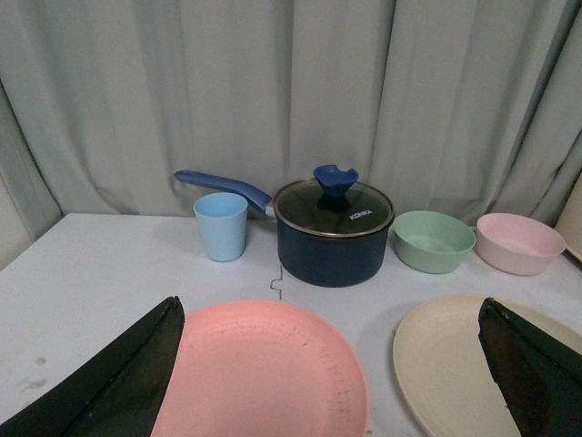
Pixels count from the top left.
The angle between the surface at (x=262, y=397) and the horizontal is 3 degrees.
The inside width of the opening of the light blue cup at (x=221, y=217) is 0.07m.
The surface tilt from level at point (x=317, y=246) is 82 degrees.
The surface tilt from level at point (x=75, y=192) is 76 degrees.
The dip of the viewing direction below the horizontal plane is 30 degrees.
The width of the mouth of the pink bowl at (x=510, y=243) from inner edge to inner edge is 0.12m.
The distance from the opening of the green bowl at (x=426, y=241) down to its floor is 0.04m.
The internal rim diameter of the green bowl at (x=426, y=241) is 0.11m.
